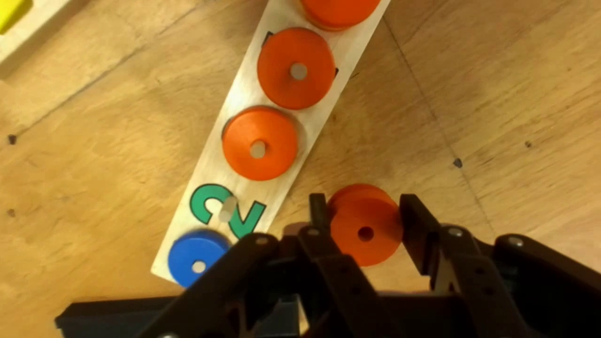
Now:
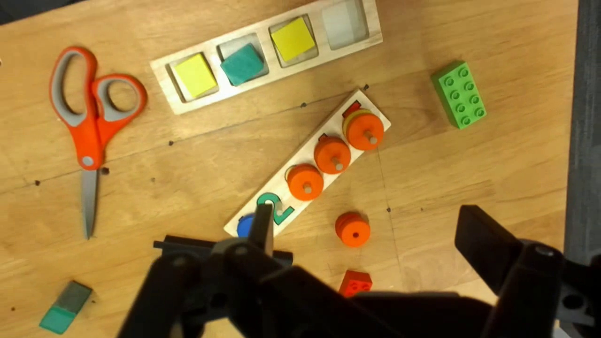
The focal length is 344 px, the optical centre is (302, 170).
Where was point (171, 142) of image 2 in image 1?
[12, 138]
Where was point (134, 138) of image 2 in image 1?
out of view
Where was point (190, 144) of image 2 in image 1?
[45, 131]
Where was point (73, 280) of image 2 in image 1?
out of view
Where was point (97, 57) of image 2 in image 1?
out of view
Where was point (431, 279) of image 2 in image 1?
hidden
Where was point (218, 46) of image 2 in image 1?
out of view
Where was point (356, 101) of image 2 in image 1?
out of view
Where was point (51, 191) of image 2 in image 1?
out of view
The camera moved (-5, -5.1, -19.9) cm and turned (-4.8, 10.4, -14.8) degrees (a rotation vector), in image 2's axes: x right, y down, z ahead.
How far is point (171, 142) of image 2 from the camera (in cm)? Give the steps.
In image 1: (12, 138)
Lens distortion: small
With the camera's turn undone = (12, 138) rotated by (4.8, -10.4, 14.8) degrees = (-97, 0)
Disparity in x = -97 - 171 = -268 px
Pixels from centre = -97 - 302 = -399 px
Depth = (focal length * move right - pixels from centre * move ahead) / disparity = (344 * (-5) - (-399) * (-19.9)) / (-268) = (-1720 - 7940.1) / (-268) = -9660.1 / (-268) = 36.0 cm
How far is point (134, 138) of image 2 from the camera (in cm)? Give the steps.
In image 1: out of view, so can't triangulate
Estimated depth ≈ 35.6 cm
